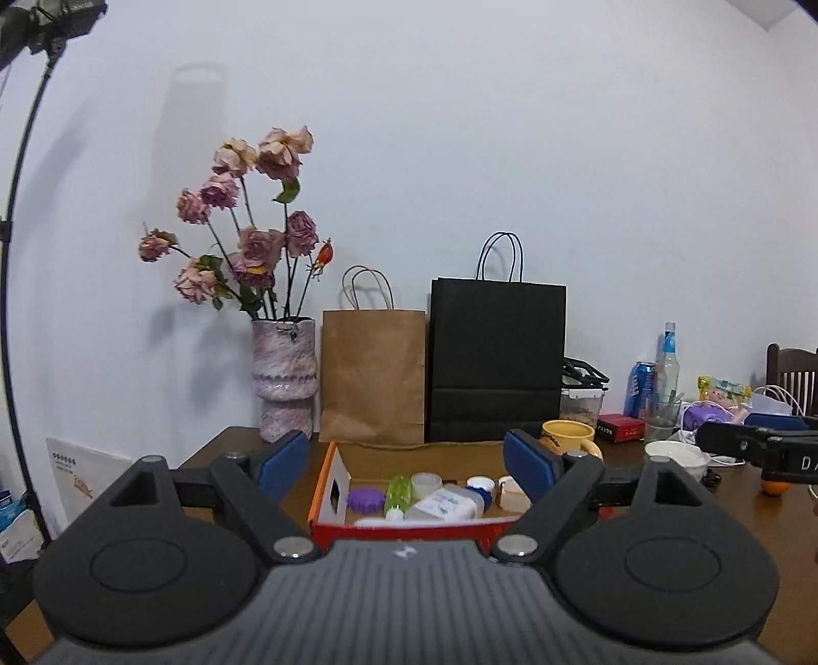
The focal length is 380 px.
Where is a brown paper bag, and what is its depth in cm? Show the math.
Position in the image: (373, 352)
Endpoints: (321, 354), (425, 357)
Size in pixels = √((425 - 321)² + (357 - 354)²) = 104 px
Real size ≈ 20.5 cm
Depth = focal length · real size / size in pixels = 380 · 20.5 / 104 = 74.9 cm
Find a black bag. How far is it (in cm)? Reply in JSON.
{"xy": [495, 335], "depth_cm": 67.7}
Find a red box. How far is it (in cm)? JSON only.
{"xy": [614, 428], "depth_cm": 71.5}
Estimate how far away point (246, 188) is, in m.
0.734
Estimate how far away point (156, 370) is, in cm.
77.2
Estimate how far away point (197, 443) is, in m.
0.793
